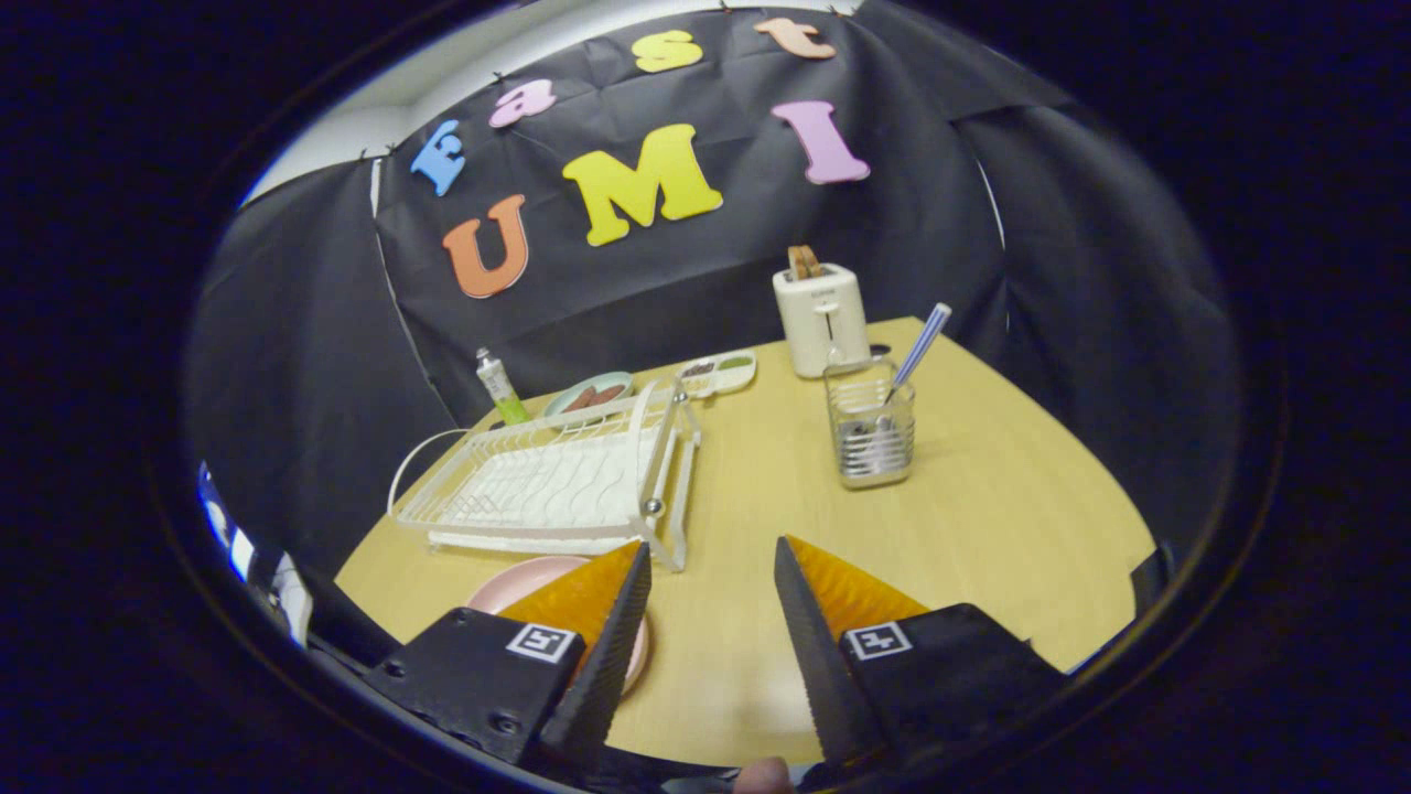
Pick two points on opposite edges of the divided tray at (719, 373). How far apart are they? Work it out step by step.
Physical size ≈ 14.9 cm
Edge pixels: (683, 383), (757, 366)
Apparent size = sqrt((757 - 683)^2 + (383 - 366)^2) = 76 px
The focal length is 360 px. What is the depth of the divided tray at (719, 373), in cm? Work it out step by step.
Distance from the camera = focal length * physical size / apparent size = 360 * 14.9 / 76 = 70.6 cm
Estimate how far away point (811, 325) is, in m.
0.505
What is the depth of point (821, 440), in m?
0.421
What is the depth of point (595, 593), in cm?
9.6
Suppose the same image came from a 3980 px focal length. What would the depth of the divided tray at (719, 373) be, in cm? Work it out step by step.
Distance from the camera = focal length * physical size / apparent size = 3980 * 14.9 / 76 = 780.3 cm
